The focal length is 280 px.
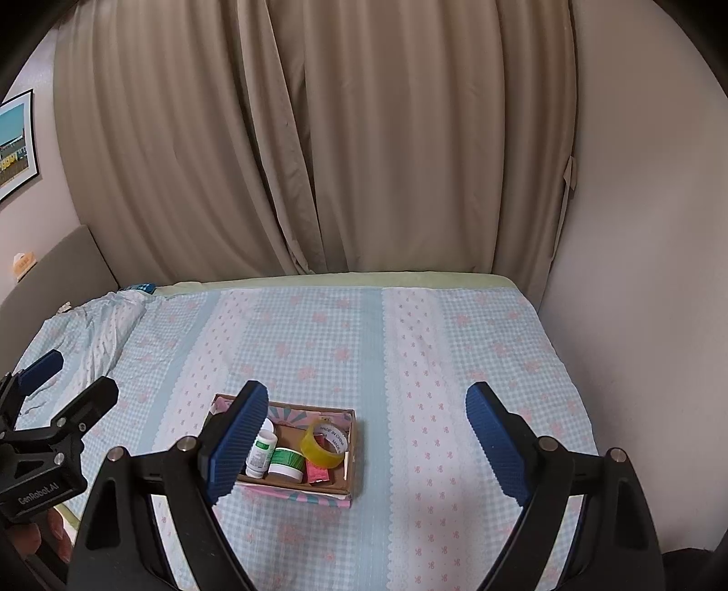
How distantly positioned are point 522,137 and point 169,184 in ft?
4.147

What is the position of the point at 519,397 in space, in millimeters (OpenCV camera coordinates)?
(379, 214, 588)

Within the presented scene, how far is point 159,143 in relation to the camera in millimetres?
667

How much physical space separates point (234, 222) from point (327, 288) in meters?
0.441

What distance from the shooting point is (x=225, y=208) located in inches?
34.47

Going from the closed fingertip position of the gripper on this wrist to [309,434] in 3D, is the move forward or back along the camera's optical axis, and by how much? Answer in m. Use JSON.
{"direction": "forward", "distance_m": 0.353}

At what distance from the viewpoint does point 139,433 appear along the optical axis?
530 mm

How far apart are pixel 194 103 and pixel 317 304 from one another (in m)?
0.834

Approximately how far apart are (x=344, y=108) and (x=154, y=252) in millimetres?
1029

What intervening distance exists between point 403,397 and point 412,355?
12.9 centimetres

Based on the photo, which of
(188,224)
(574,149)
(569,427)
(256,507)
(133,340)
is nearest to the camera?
(256,507)

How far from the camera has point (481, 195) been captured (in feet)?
2.701

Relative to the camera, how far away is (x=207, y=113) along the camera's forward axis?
0.637 meters

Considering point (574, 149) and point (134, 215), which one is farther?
point (134, 215)

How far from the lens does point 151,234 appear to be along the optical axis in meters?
0.933

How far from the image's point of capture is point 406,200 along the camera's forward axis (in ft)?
2.756

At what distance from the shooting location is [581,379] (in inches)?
27.66

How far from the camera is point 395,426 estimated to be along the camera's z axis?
1.897 feet

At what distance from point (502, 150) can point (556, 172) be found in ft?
0.669

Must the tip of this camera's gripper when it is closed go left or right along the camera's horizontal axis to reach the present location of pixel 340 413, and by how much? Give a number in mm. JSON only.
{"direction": "left", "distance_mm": 50}

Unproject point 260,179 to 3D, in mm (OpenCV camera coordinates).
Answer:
(-347, -431, 804)

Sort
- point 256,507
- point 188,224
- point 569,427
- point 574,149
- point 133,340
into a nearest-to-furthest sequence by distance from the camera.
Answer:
point 256,507 → point 569,427 → point 574,149 → point 133,340 → point 188,224

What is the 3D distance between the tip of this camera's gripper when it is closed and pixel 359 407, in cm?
52.5

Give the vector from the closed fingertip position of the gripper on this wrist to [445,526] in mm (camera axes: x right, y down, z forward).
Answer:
(151, 374, 267)

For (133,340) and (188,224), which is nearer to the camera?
(133,340)

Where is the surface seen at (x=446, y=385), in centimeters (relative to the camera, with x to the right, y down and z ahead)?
(19.8, 18.4, 64.3)
